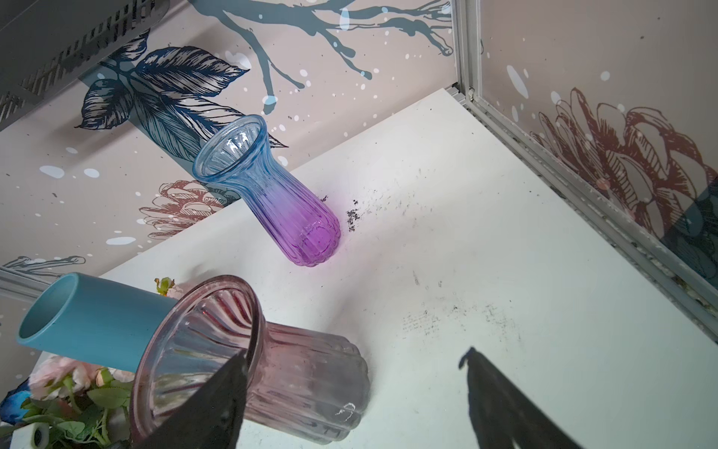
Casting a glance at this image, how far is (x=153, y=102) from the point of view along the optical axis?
0.478 metres

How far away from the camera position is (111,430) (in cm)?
39.4

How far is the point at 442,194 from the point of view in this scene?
414 mm

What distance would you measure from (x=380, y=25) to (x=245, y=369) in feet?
1.824

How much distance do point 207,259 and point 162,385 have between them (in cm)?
44.2

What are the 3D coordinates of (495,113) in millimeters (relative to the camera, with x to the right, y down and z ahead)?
(288, -210, 527)

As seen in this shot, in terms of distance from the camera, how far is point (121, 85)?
449mm

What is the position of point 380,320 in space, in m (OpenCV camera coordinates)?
(0.031, 0.127, 0.343)

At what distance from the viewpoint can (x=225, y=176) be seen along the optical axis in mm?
266

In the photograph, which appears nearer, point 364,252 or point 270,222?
point 270,222

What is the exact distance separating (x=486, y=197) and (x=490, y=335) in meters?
0.188

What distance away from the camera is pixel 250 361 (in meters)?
0.142

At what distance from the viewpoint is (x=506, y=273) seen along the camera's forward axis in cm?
31.6

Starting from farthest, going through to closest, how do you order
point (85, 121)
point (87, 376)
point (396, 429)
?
1. point (85, 121)
2. point (87, 376)
3. point (396, 429)

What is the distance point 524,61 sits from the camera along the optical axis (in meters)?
0.393

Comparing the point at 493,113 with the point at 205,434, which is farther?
the point at 493,113

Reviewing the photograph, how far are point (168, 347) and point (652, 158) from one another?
48.6cm
